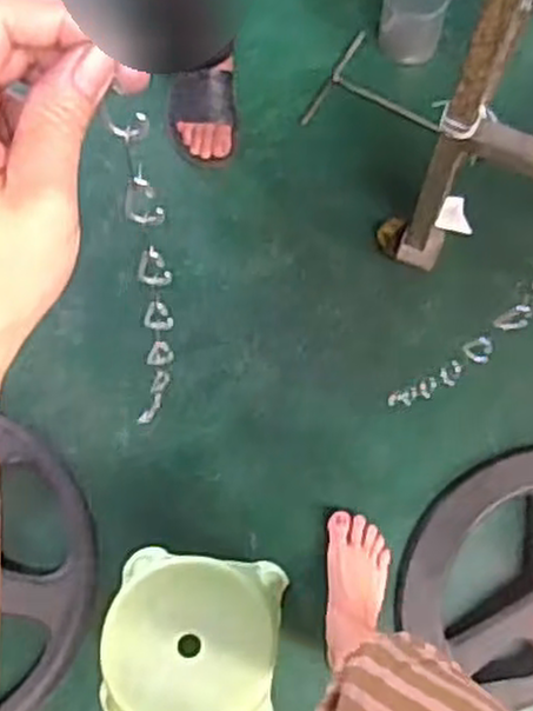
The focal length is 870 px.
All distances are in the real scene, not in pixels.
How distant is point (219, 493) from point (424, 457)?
30.4 cm

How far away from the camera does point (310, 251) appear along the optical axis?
52.84 inches

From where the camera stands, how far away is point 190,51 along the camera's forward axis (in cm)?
131.3

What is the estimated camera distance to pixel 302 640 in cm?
119.3

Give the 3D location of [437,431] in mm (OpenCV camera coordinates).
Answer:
(253, 113, 1288)

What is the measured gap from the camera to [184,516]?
1.27 m

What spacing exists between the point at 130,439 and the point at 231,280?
0.29 meters

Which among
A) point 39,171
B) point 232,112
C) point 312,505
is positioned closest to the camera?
point 39,171

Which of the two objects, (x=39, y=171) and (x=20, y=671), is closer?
(x=39, y=171)

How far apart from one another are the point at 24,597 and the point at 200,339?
0.45 meters

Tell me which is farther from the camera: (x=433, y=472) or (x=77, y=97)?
(x=433, y=472)

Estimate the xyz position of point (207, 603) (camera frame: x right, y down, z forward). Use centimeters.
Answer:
(-7.3, 31.0, 108.9)

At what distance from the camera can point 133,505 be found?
127.3 centimetres

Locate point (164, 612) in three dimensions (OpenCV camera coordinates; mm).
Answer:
(-127, 319, 1082)

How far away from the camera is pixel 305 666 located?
3.861 feet

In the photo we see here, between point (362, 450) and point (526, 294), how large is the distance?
34.9cm

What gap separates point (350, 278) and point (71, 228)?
3.456 ft

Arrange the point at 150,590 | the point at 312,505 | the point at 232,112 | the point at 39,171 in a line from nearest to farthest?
the point at 39,171
the point at 150,590
the point at 312,505
the point at 232,112

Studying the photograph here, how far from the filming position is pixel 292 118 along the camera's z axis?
1.40 metres

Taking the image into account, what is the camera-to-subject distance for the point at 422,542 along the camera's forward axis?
48.62 inches

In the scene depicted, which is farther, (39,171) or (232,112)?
(232,112)

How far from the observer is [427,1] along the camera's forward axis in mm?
1366

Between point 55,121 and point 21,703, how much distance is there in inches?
41.60
